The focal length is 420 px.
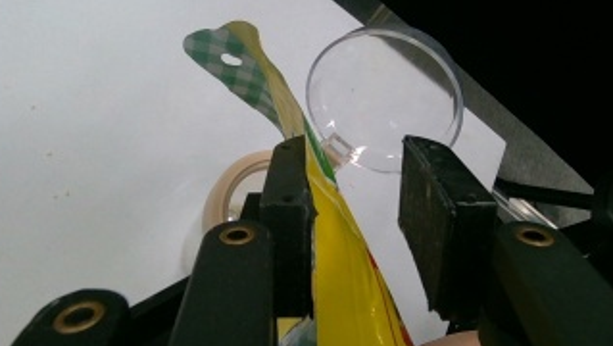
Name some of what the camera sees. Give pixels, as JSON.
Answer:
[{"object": "clear lid", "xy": [385, 98]}]

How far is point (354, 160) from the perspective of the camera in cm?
23.4

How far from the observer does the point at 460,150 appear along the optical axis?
431 millimetres

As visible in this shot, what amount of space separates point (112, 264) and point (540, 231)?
0.835 feet

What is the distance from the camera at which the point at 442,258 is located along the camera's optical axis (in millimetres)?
81

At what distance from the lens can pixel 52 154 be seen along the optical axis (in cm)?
27.5

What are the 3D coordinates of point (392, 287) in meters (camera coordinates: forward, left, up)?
(0.337, -0.070, -0.092)

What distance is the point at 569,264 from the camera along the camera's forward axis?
0.067 meters

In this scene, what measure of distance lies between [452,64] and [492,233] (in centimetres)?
12.7

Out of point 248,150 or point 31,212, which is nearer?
point 31,212

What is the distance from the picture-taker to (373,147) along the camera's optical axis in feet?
0.748

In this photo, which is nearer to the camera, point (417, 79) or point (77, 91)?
point (417, 79)

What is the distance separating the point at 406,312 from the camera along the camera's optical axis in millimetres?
333

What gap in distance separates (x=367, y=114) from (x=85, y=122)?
0.654ft

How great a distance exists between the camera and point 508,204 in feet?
4.553

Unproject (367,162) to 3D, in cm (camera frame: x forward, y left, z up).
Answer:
(23.0, -3.4, 0.6)

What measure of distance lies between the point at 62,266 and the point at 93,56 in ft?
0.511
